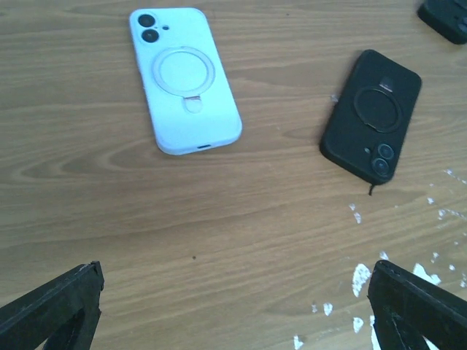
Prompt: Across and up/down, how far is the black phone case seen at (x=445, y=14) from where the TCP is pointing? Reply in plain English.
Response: Centering the claw on the black phone case seen at (x=445, y=14) means moving it 26.7 cm to the right and 10.4 cm up.

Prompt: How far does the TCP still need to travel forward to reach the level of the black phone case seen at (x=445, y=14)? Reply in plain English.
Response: The approach depth from the fingertips to the black phone case seen at (x=445, y=14) is about 34.0 cm.

